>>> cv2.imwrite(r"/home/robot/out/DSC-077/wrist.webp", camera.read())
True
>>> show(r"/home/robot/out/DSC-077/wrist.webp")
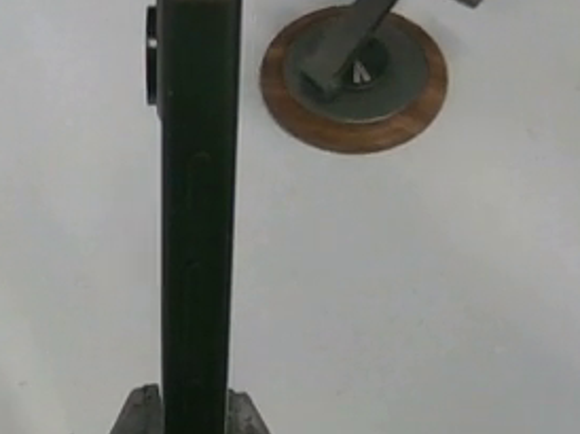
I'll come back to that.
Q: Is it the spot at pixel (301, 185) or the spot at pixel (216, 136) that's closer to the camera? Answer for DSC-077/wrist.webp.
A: the spot at pixel (216, 136)
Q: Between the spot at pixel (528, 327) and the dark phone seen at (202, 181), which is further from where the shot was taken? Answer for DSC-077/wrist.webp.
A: the spot at pixel (528, 327)
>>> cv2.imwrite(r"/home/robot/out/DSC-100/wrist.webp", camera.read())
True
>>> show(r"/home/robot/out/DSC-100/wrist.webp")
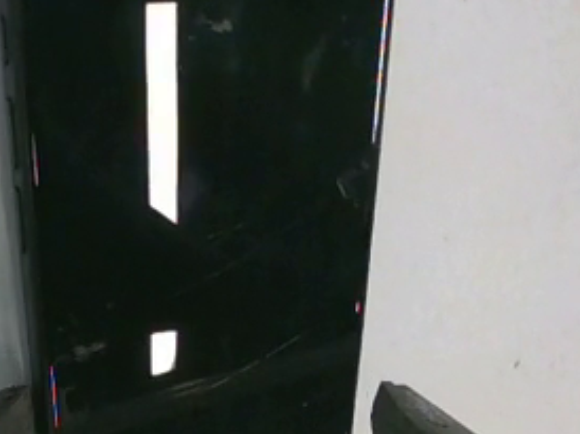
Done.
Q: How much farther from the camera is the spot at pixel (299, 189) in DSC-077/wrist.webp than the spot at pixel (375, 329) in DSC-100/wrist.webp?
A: 203mm
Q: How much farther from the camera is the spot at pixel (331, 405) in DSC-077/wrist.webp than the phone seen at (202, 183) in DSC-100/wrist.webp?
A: 190mm
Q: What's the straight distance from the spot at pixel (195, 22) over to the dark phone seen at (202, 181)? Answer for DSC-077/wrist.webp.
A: 16mm
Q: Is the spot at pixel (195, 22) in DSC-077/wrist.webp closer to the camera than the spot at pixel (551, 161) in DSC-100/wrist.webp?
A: yes
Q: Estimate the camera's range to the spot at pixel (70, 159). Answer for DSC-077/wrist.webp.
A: 406mm
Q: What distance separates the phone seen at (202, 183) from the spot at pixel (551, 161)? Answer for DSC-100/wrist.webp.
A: 103mm
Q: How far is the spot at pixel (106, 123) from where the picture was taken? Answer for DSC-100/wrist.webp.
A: 134mm
